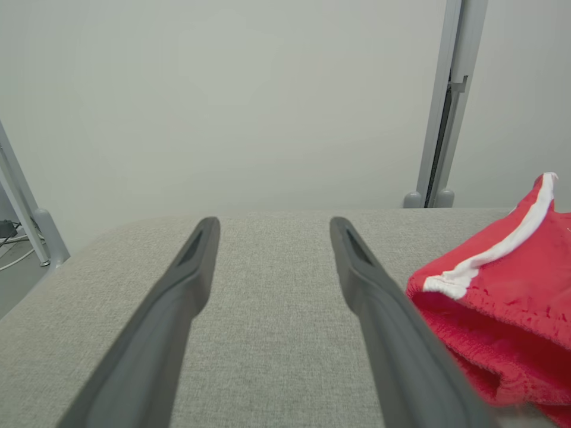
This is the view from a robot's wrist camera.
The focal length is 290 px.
Query: I'd like the distance from the camera to pixel (478, 117). (Unit: inches)
Result: 25.9 inches
Query: In this picture, how far from the camera is the grey post at (433, 119) in inches?
Result: 26.0 inches
Query: Which is at less depth: pixel (2, 266) or pixel (148, 101)?
Result: Pixel (148, 101)
